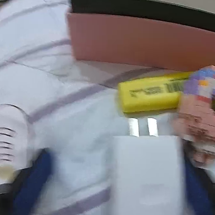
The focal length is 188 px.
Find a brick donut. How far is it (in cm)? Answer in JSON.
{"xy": [213, 108], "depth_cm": 11.0}
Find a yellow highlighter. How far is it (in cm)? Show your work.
Position in the image: (149, 95)
Opposite edges: (153, 76), (159, 112)
Span in pixels = sqrt((159 - 153)^2 + (112 - 76)^2) = 36 px
Real span ≈ 2.6 cm
Distance from the camera = focal length * real span / span in pixels = 188 * 2.6 / 36 = 13.6 cm
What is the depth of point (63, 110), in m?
0.126
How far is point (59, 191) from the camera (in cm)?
9.9
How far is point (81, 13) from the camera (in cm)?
11.4
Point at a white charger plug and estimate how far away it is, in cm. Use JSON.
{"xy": [147, 181], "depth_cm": 9.4}
